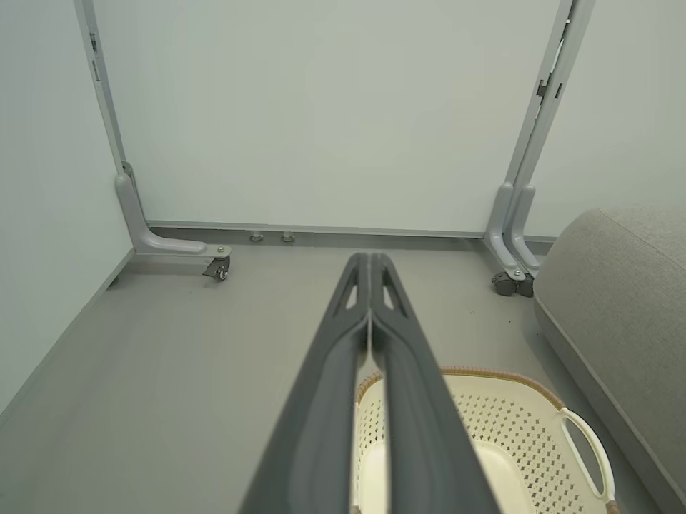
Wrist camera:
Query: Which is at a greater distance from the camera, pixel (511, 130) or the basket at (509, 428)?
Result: Between pixel (511, 130) and the basket at (509, 428), the more distant from the lens is pixel (511, 130).
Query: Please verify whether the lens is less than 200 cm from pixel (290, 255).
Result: Yep.
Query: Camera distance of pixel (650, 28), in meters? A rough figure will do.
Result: In this image, the depth of pixel (650, 28) is roughly 0.71 m.
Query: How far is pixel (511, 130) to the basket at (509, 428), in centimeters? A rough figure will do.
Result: distance from pixel (511, 130) to the basket at (509, 428) is roughly 67 cm
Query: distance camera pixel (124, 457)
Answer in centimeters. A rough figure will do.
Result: Pixel (124, 457) is at a depth of 54 cm.
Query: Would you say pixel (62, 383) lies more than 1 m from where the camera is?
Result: Nope.
